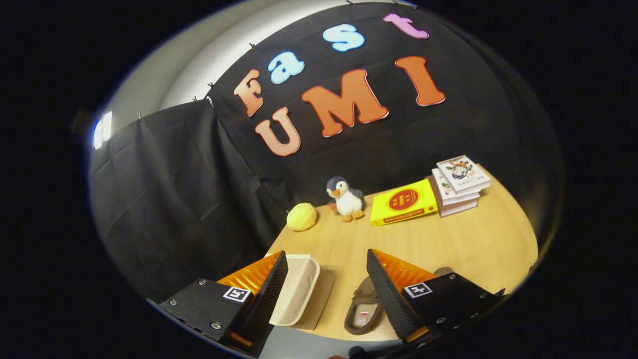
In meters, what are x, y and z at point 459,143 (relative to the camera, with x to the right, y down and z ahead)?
(0.679, -0.242, 0.579)

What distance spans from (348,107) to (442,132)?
1.615ft

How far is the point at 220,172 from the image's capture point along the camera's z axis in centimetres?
101.1

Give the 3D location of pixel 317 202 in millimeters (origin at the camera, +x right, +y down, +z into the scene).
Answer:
(-41, 135, 1187)

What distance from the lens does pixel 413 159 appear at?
0.735 meters

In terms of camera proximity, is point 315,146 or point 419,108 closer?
point 419,108

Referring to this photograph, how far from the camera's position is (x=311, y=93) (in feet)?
2.374

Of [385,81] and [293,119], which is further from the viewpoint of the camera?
[293,119]

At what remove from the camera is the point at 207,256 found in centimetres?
72.5

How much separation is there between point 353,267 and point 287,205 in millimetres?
937

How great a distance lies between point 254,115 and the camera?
0.926 metres

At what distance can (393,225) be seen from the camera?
580mm

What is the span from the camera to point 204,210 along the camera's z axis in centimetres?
84.2

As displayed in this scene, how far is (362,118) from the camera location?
2.370 ft

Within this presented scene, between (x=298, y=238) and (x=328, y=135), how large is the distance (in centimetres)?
64.9

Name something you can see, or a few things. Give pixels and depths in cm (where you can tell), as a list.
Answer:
- yellow ball (301,216): 81.2 cm
- shallow beige storage box (299,288): 32.0 cm
- yellow flat box (403,202): 59.6 cm
- penguin plush (345,198): 74.9 cm
- brown slipper (365,308)
- table (448,244): 36.6 cm

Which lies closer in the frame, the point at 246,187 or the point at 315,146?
the point at 315,146

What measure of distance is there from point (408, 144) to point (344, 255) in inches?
25.58
